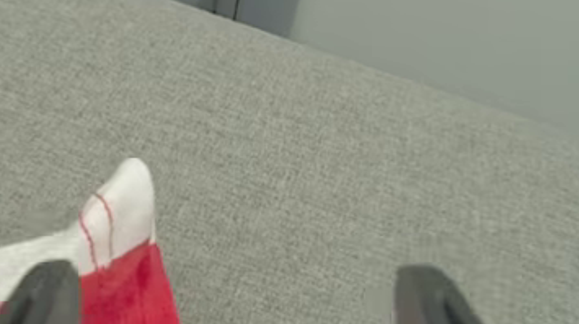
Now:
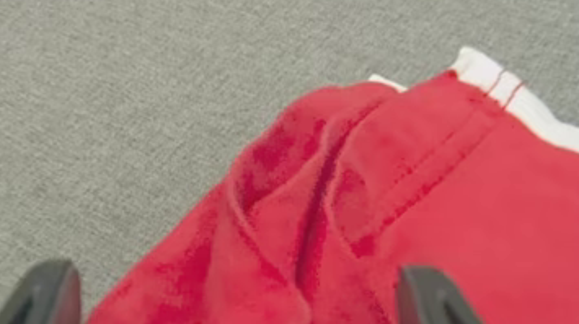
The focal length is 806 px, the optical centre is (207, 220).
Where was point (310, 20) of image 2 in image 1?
out of view
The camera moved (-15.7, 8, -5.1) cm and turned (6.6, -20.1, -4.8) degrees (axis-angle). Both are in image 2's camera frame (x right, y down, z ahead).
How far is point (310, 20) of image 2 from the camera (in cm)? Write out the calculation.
Match in image 1: out of view, so can't triangulate
Depth: about 28.2 cm
